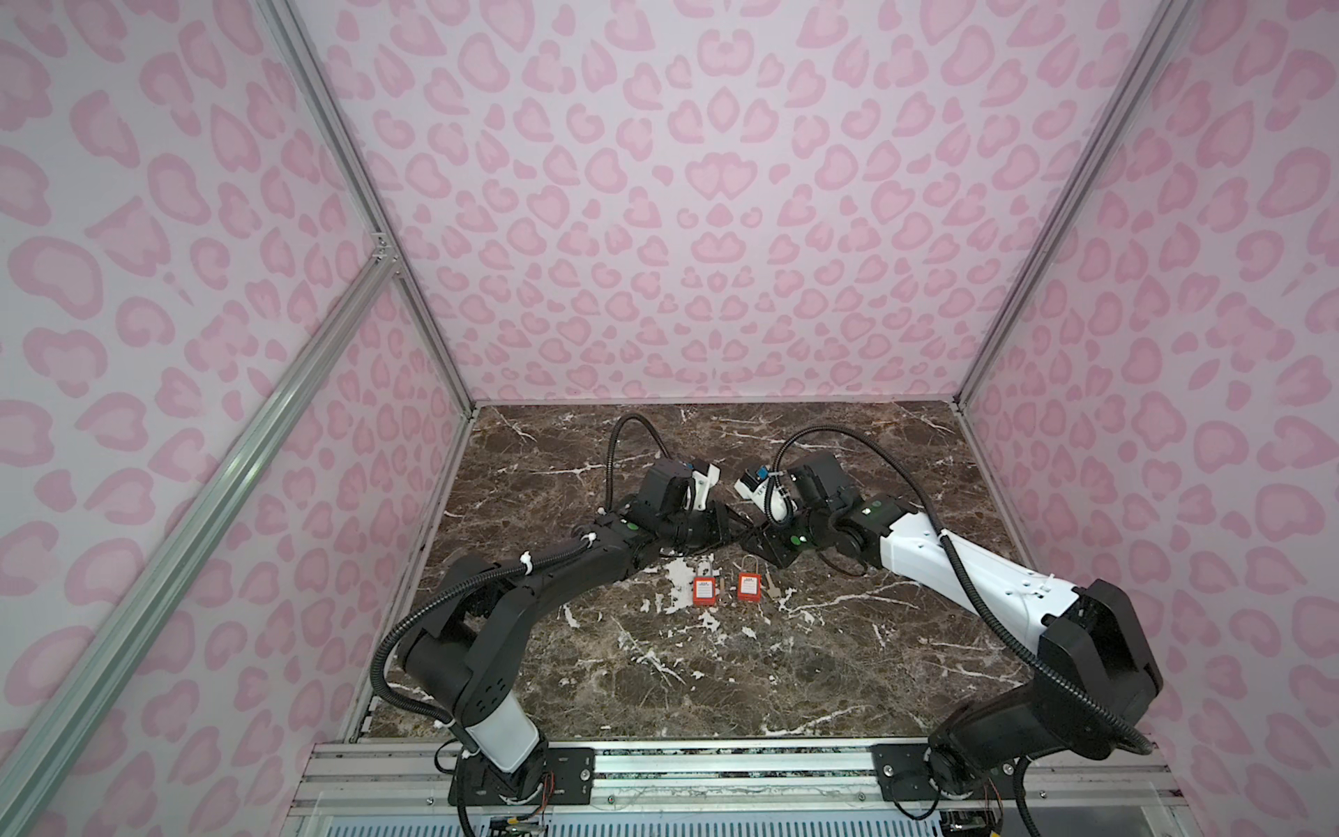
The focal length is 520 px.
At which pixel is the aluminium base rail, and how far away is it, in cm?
(745, 779), 75.9 cm
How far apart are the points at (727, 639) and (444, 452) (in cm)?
76.4
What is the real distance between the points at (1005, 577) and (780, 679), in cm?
45.1
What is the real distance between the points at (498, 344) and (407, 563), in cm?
48.6
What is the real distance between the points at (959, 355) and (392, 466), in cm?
121.7
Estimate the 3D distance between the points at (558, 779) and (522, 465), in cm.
60.1
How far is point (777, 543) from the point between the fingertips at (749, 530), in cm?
11.3
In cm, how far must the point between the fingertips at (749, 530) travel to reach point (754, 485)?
13.1
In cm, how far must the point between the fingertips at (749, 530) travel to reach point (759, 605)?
15.7
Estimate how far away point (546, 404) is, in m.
1.24
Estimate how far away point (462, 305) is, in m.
1.07
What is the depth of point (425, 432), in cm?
111.4
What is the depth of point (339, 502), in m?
0.84
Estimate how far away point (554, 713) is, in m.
0.81
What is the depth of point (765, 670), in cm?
84.5
